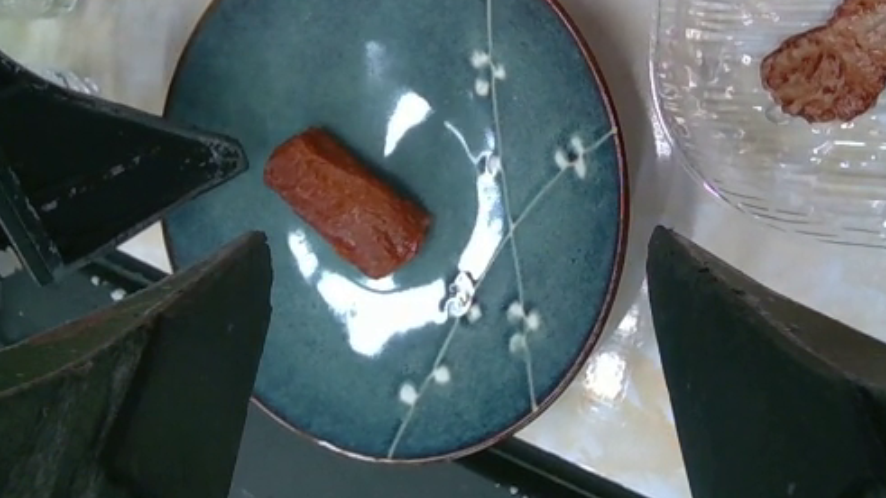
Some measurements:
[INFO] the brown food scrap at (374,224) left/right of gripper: Left
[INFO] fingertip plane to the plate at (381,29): 13.8 cm
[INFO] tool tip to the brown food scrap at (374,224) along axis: 7.4 cm
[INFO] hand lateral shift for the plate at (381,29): Left by 3.5 cm
